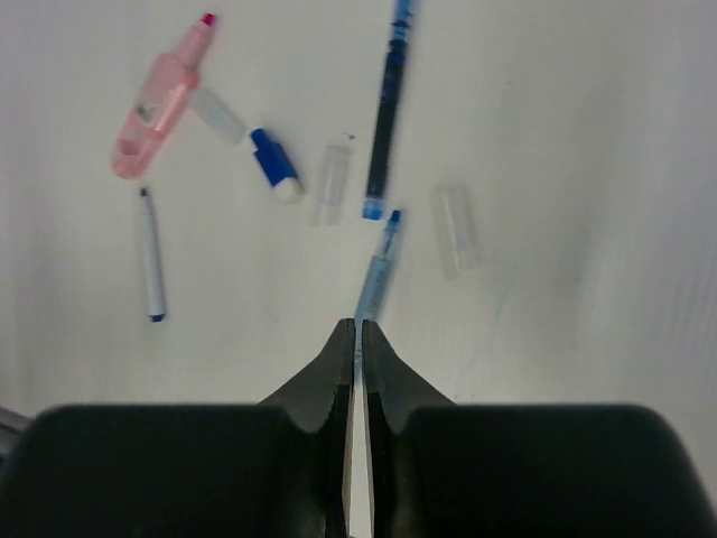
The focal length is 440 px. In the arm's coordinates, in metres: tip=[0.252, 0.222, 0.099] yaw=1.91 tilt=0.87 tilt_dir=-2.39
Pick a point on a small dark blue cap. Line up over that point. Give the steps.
Small dark blue cap: pixel (275, 163)
Where the gripper would land: (428, 297)
Offset right in the picture ≈ -0.080 m
Offset up in the picture ≈ 0.071 m
Picture right, in the arm's axes = (cos(yaw), sin(yaw)) = (cos(1.91), sin(1.91)) = (-0.333, 0.943)
Picture up, in the arm's axes = (-sin(yaw), cos(yaw)) = (-0.943, -0.333)
Move = offset right × picture right + offset up × picture up = -0.080 × (-0.333, 0.943) + 0.071 × (-0.943, -0.333) = (-0.040, -0.099) m
Target = tip + move = (0.252, 0.222) + (-0.040, -0.099) = (0.212, 0.123) m
Length of the move = √((-0.040)² + (-0.099)²) = 0.107 m
Lined up already (within 0.02 m)? 0.107 ≥ 0.02, so no
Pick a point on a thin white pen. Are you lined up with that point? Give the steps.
Thin white pen: pixel (151, 269)
Where the gripper would land: (428, 297)
Offset right in the picture ≈ -0.183 m
Offset up in the picture ≈ 0.010 m
Picture right, in the arm's axes = (cos(yaw), sin(yaw)) = (cos(1.91), sin(1.91)) = (-0.333, 0.943)
Picture up, in the arm's axes = (-sin(yaw), cos(yaw)) = (-0.943, -0.333)
Move = offset right × picture right + offset up × picture up = -0.183 × (-0.333, 0.943) + 0.010 × (-0.943, -0.333) = (0.052, -0.176) m
Target = tip + move = (0.252, 0.222) + (0.052, -0.176) = (0.304, 0.046) m
Length of the move = √(0.052² + (-0.176)²) = 0.184 m
Lined up (within 0.02 m)? 0.184 ≥ 0.02, so no
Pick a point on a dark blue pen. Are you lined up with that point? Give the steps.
Dark blue pen: pixel (384, 123)
Where the gripper would land: (428, 297)
Offset right in the picture ≈ -0.019 m
Offset up in the picture ≈ 0.086 m
Picture right, in the arm's axes = (cos(yaw), sin(yaw)) = (cos(1.91), sin(1.91)) = (-0.333, 0.943)
Picture up, in the arm's axes = (-sin(yaw), cos(yaw)) = (-0.943, -0.333)
Move = offset right × picture right + offset up × picture up = -0.019 × (-0.333, 0.943) + 0.086 × (-0.943, -0.333) = (-0.075, -0.047) m
Target = tip + move = (0.252, 0.222) + (-0.075, -0.047) = (0.177, 0.175) m
Length of the move = √((-0.075)² + (-0.047)²) = 0.089 m
Lined up (within 0.02 m)? 0.089 ≥ 0.02, so no
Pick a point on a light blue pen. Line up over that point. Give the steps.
Light blue pen: pixel (378, 272)
Where the gripper would land: (428, 297)
Offset right in the picture ≈ -0.023 m
Offset up in the picture ≈ 0.012 m
Picture right, in the arm's axes = (cos(yaw), sin(yaw)) = (cos(1.91), sin(1.91)) = (-0.333, 0.943)
Picture up, in the arm's axes = (-sin(yaw), cos(yaw)) = (-0.943, -0.333)
Move = offset right × picture right + offset up × picture up = -0.023 × (-0.333, 0.943) + 0.012 × (-0.943, -0.333) = (-0.004, -0.026) m
Target = tip + move = (0.252, 0.222) + (-0.004, -0.026) = (0.248, 0.196) m
Length of the move = √((-0.004)² + (-0.026)²) = 0.026 m
Lined up already (within 0.02 m)? 0.026 ≥ 0.02, so no
